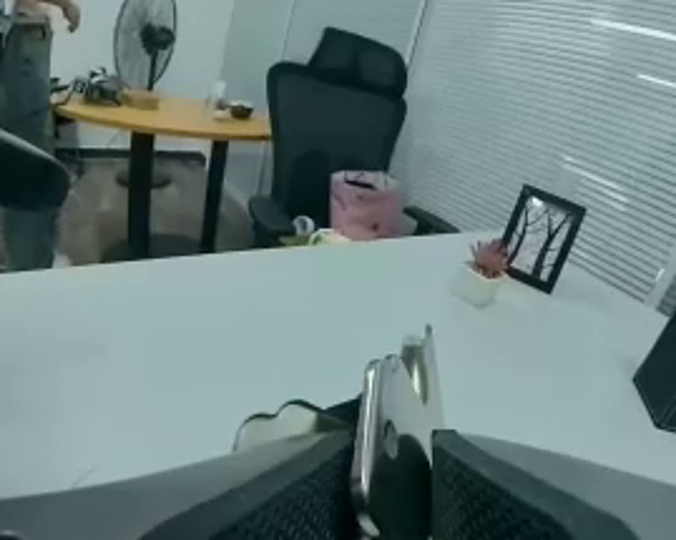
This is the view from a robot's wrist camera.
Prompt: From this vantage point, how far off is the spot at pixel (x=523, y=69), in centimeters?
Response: 93.3

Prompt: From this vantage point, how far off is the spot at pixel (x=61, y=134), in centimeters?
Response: 257.5

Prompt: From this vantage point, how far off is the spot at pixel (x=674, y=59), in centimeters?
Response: 60.5

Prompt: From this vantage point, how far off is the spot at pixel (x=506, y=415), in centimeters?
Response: 29.6

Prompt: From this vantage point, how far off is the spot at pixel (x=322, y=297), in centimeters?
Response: 41.8

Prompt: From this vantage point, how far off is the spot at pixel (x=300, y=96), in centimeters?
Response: 114.0

